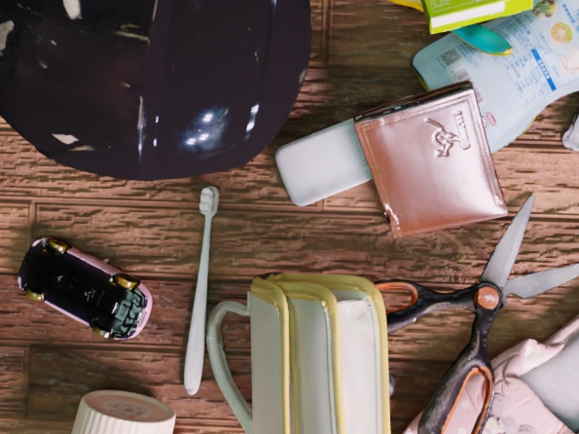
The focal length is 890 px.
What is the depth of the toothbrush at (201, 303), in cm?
76.4
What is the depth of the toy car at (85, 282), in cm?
75.8
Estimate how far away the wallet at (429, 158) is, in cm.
72.5
